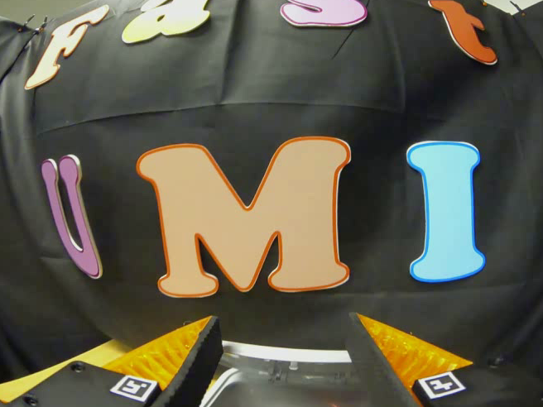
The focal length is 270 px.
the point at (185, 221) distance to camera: 418 mm
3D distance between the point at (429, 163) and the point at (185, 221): 438 mm
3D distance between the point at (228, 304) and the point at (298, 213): 235 mm
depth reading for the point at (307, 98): 404 mm
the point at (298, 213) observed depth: 416 mm
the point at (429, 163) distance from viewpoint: 415 mm
